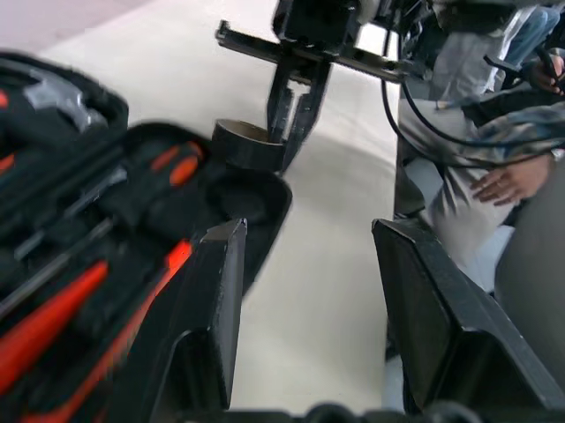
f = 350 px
(1) which is nearer, the surface at <154, 174> or the surface at <379, 159>
Solution: The surface at <154, 174>
(2) Estimate the camera's range to the surface at <244, 229>.
Solution: Roughly 10.1 centimeters
(3) Please determine how far apart the surface at <383, 278> and the surface at <379, 159> are.
Solution: Roughly 28.4 centimeters
(4) Give me the depth of the surface at <216, 173>.
Solution: Roughly 25.0 centimeters
(5) In the actual world, the surface at <70, 163> is how far from the surface at <154, 174>?
Solution: Roughly 5.0 centimeters
(6) Less than 10 centimeters between the lens and the surface at <253, 188>?
Solution: No
